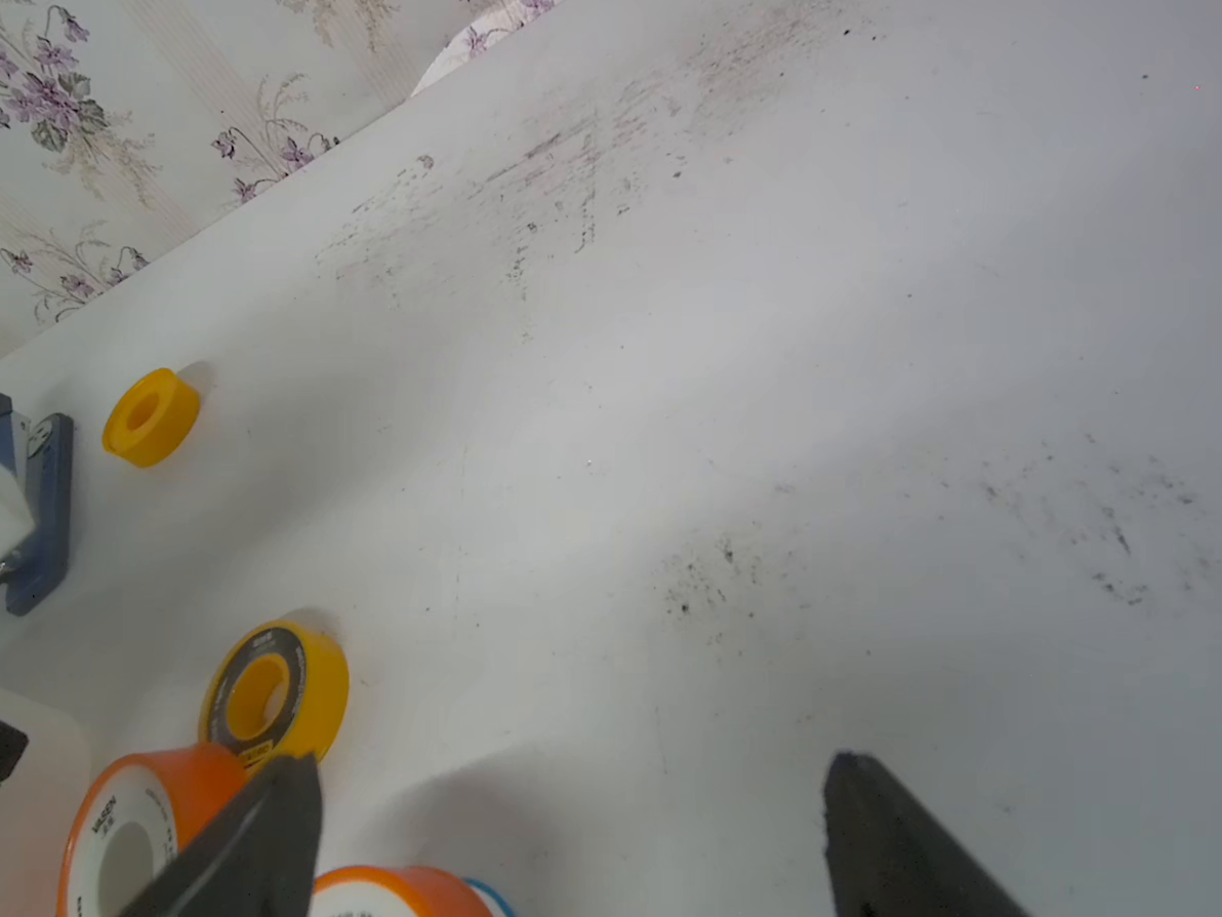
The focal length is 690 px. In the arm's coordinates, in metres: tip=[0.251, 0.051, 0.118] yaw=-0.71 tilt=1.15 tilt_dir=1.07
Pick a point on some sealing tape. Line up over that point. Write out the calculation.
Sealing tape: pixel (273, 707)
Where the gripper would land: (750, 871)
Offset right in the picture ≈ -0.166 m
Offset up in the picture ≈ 0.050 m
Picture right, in the arm's axes = (cos(yaw), sin(yaw)) = (cos(-0.71), sin(-0.71)) = (0.758, -0.652)
Picture up, in the arm's axes = (-sin(yaw), cos(yaw)) = (0.652, 0.758)
Move = offset right × picture right + offset up × picture up = -0.166 × (0.758, -0.652) + 0.050 × (0.652, 0.758) = (-0.093, 0.146) m
New position = tip + move = (0.251, 0.051) + (-0.093, 0.146) = (0.158, 0.197) m
Distance to move = √((-0.093)² + 0.146²) = 0.173 m
Lined up to begin with (within 0.02 m)? 0.173 ≥ 0.02, so no
